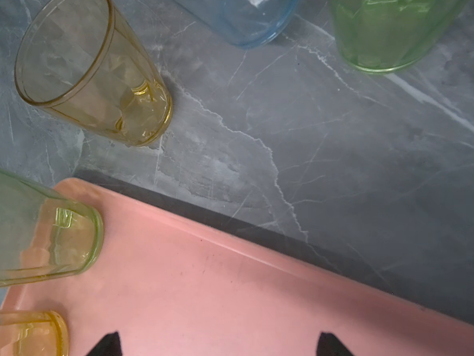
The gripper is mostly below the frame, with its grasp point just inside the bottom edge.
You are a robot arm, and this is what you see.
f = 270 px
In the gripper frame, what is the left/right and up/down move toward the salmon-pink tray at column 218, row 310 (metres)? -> right 0.004m, down 0.064m
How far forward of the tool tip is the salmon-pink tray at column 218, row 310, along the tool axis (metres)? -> 0.070m
